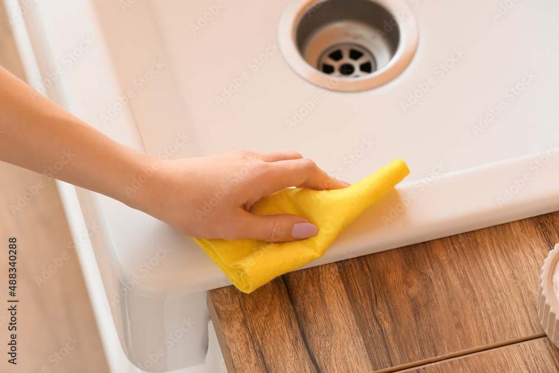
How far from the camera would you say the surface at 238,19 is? Around 687 mm.
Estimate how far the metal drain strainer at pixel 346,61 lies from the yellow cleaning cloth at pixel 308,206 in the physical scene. ~257 mm
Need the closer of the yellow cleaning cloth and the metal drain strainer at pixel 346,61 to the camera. Looks like the yellow cleaning cloth.
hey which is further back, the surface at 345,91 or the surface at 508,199 That would be the surface at 345,91.
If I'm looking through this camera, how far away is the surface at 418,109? Roughly 641 mm.
